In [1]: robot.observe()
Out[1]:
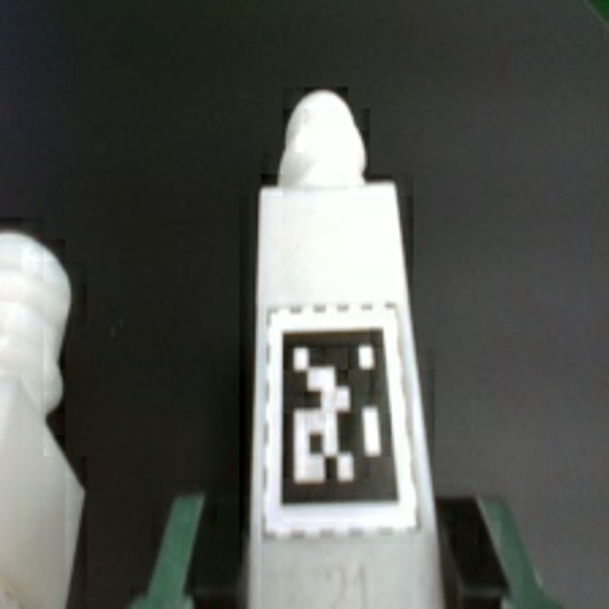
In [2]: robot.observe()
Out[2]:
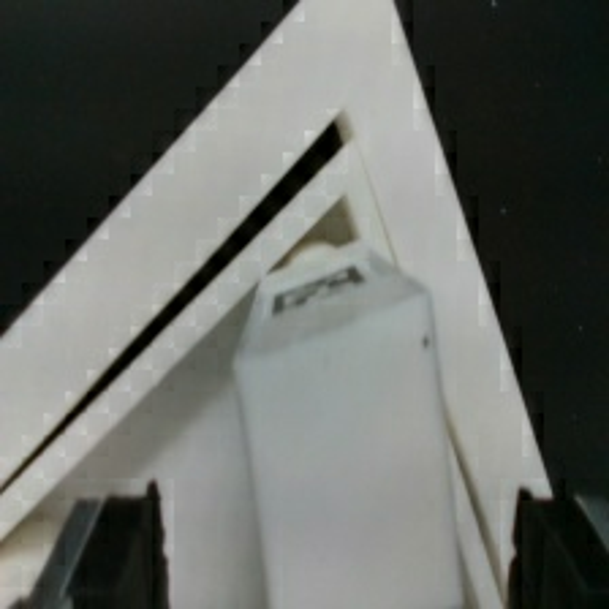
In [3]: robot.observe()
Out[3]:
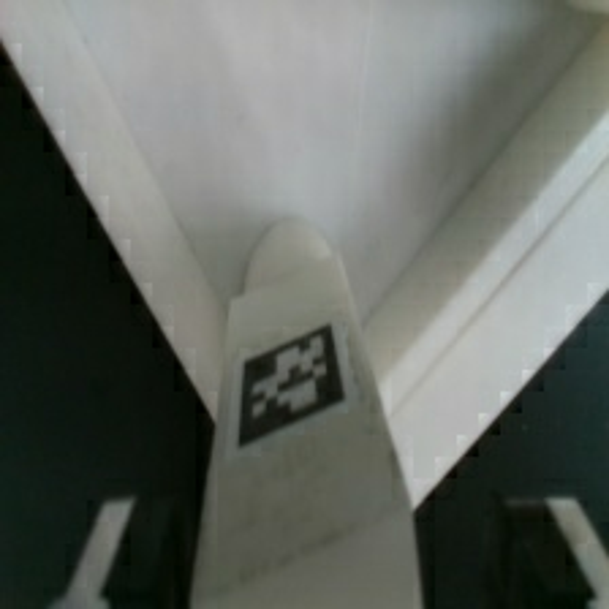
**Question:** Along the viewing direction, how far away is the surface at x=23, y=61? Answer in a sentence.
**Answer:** Relative to the camera, the surface at x=23, y=61 sits at a depth of 100 mm.

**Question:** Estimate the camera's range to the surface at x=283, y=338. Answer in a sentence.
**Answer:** The estimated depth of the surface at x=283, y=338 from the camera is 100 mm.

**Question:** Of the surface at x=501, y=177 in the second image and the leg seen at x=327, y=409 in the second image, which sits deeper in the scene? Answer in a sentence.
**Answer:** For the surface at x=501, y=177 in the second image versus the leg seen at x=327, y=409 in the second image, the deeper object is the surface at x=501, y=177 in the second image.

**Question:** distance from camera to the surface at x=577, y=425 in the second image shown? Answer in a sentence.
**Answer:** The surface at x=577, y=425 in the second image shown lies at roughly 163 mm from the camera.

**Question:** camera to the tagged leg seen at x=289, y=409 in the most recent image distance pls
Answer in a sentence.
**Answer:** The camera is separated from the tagged leg seen at x=289, y=409 in the most recent image by 82 mm.

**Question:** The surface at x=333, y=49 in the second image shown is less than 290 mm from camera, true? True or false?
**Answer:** True.

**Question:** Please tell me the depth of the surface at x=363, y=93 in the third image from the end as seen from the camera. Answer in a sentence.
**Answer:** From the look of it, the surface at x=363, y=93 in the third image from the end is 153 mm from the camera.

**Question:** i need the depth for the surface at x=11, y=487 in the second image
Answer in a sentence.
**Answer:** Looking through the camera, the surface at x=11, y=487 in the second image is about 129 mm away.

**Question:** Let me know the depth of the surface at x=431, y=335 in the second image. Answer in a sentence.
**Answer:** The distance from the camera to the surface at x=431, y=335 in the second image is 68 mm.

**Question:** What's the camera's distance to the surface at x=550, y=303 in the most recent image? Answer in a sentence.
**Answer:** The depth of the surface at x=550, y=303 in the most recent image is 125 mm.

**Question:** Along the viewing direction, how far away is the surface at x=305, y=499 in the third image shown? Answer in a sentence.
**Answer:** The surface at x=305, y=499 in the third image shown appears at a camera distance of 67 mm.

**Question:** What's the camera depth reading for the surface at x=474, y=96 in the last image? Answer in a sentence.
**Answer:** Relative to the camera, the surface at x=474, y=96 in the last image sits at a depth of 138 mm.

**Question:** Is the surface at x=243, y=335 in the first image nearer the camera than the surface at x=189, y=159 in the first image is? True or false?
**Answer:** True.

